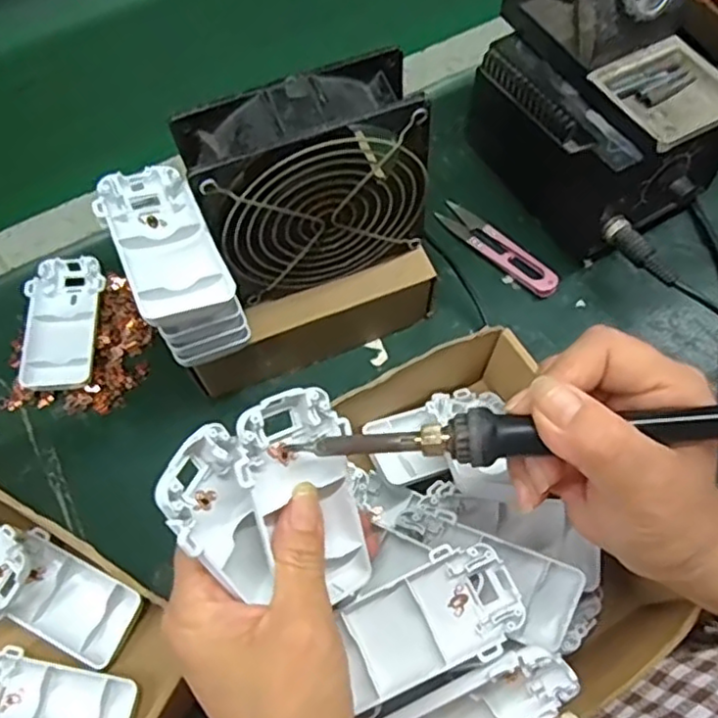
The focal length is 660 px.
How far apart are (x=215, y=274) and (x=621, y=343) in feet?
0.624

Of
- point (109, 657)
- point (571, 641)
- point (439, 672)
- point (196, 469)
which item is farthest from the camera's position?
point (109, 657)

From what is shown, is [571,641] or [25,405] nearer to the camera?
[571,641]

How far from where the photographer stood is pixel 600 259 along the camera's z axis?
47.4 cm

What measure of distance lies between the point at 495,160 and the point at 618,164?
131 mm

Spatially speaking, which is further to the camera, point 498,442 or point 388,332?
point 388,332

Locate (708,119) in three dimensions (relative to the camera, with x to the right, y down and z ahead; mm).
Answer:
(206, -141, 395)

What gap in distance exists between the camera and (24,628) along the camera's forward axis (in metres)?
0.363

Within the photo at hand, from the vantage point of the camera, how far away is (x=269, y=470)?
0.902ft

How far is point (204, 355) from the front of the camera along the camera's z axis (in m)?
0.378

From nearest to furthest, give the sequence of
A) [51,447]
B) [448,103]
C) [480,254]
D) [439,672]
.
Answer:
[439,672] → [51,447] → [480,254] → [448,103]

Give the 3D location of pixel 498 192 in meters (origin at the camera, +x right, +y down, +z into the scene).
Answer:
(0.104, -0.124, 0.501)

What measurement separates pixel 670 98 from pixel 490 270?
0.151 meters

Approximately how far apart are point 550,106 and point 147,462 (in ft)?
1.117

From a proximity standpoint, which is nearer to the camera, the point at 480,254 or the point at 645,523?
the point at 645,523

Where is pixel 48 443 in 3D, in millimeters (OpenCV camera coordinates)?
(-198, 54, 424)

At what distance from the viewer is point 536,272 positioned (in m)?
0.466

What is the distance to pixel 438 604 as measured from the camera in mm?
307

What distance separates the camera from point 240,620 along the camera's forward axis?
0.814ft

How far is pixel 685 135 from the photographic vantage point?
39.1 cm

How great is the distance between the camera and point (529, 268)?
1.536 ft

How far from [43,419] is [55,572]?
0.334 ft

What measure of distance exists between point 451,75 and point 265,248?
0.920 feet
